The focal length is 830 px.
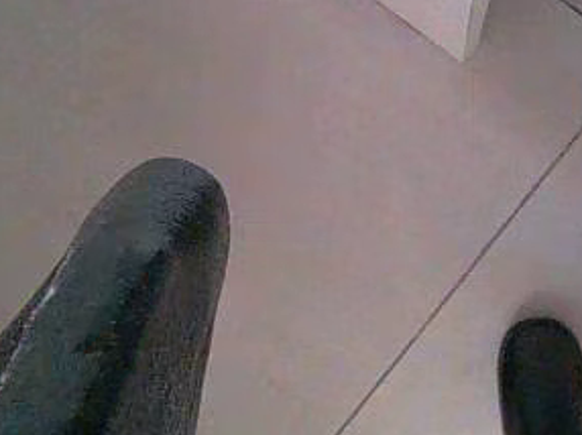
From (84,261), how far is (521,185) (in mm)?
598

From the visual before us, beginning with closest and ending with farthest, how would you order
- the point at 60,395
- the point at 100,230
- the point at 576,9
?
the point at 60,395 < the point at 100,230 < the point at 576,9

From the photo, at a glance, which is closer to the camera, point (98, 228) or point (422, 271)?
point (98, 228)

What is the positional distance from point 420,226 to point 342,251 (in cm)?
6.5

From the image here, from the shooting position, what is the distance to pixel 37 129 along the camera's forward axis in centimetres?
72.8

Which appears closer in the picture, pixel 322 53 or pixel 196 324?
pixel 196 324

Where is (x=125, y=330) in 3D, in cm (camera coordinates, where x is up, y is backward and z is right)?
(-0.9, -6.9, -1.3)

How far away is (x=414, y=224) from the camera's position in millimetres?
660

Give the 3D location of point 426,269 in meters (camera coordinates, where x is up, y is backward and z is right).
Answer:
(-0.041, -0.660, 0.108)

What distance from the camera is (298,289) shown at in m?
0.682

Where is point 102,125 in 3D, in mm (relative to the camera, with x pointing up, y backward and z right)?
(78, -714, -155)

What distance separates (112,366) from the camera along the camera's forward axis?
66mm

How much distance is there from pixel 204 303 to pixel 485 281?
58.1 cm

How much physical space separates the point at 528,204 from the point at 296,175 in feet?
0.612

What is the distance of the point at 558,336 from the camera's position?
635mm

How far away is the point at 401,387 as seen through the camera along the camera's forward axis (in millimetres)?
668

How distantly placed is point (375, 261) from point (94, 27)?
30.6cm

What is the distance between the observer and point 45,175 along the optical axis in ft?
2.388

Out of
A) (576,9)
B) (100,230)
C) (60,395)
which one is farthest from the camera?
(576,9)

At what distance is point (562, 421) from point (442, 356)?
10.6cm

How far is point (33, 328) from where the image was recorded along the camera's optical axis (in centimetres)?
7.0

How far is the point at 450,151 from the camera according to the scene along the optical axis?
2.135 feet

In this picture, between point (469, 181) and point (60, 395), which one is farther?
point (469, 181)
